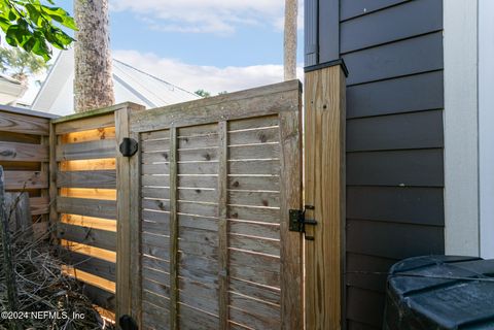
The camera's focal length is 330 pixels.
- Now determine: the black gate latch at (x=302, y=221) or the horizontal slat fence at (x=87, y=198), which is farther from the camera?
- The horizontal slat fence is further.
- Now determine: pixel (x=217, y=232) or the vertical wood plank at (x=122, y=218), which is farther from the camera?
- The vertical wood plank at (x=122, y=218) is further.
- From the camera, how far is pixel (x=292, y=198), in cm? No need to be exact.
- The depth is 154 cm.
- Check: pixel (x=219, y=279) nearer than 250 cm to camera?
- Yes.
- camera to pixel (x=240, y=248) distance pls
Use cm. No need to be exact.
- Maybe 172 cm.
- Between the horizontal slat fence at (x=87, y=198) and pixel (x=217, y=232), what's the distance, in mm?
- The distance is about 1271 mm.
